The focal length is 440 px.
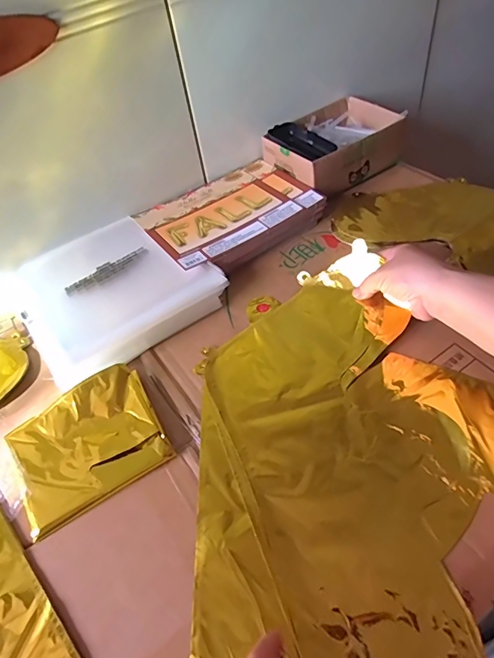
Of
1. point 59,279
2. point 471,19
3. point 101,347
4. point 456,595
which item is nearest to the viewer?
point 456,595

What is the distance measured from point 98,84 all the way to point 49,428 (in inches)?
16.00

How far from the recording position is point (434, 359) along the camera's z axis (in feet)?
1.52

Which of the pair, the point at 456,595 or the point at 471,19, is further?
the point at 471,19

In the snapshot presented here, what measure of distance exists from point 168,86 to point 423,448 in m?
0.53

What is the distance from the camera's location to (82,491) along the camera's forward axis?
404 mm

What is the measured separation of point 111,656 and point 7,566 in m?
0.12

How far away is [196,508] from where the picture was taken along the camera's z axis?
1.270 ft

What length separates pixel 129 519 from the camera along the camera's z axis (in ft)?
1.27

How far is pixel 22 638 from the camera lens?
0.34m

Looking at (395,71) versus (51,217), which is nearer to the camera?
(51,217)

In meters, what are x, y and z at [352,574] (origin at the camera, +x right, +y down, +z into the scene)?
(0.084, 0.194, 0.346)

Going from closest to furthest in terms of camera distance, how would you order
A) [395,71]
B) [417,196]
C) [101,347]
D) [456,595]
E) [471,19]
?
[456,595] < [101,347] < [417,196] < [395,71] < [471,19]

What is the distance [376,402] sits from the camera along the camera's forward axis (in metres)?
0.43

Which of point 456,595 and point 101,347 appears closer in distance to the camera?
point 456,595

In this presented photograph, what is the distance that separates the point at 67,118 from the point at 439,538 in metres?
0.59

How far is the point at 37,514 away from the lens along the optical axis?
399mm

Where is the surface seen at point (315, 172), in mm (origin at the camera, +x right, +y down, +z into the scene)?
(97, -223, 623)

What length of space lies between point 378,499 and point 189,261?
0.35m

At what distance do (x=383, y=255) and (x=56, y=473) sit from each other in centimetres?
40.6

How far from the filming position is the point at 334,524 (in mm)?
367

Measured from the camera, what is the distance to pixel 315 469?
15.57 inches

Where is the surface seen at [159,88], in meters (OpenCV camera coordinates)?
(-0.113, -0.313, 0.569)
